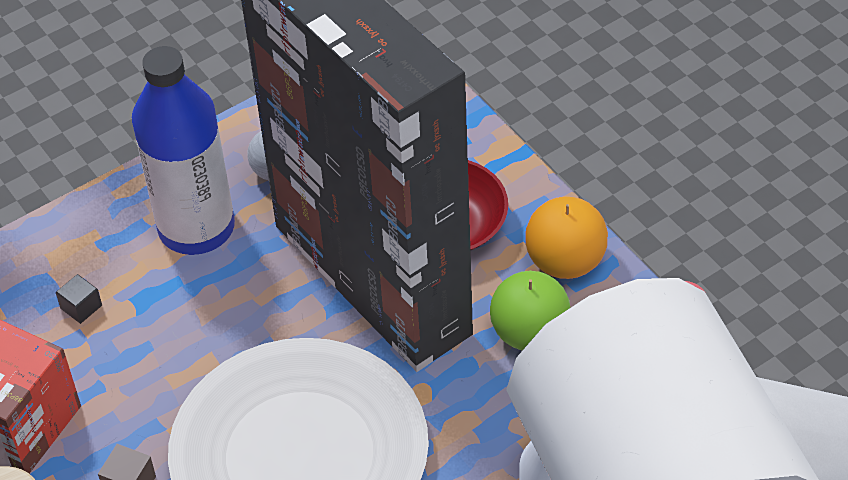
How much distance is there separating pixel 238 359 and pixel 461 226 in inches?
8.53

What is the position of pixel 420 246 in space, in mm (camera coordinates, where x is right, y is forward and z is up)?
(-2, 1403, -5)

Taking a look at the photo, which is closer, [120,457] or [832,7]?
[120,457]

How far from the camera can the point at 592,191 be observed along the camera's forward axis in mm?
2493

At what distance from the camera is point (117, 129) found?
2.589 meters

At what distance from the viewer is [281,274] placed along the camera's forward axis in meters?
1.580

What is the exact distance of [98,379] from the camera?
1.523m

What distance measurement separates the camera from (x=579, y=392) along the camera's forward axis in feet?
2.714

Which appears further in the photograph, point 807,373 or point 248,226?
point 807,373

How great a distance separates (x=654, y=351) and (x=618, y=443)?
4.4cm

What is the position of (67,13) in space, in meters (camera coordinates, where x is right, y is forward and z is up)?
(-0.495, 2.727, 0.315)

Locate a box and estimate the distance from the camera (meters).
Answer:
(369, 162), 1.368 meters

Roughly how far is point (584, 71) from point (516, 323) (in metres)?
1.181

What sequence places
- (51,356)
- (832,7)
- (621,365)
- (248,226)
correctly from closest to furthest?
(621,365)
(51,356)
(248,226)
(832,7)

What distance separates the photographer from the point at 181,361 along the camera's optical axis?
60.28 inches

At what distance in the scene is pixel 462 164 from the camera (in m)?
1.370

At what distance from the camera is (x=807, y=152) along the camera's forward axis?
2520 millimetres

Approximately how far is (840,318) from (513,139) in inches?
32.86

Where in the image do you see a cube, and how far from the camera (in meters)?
[78, 298], 1.543 meters
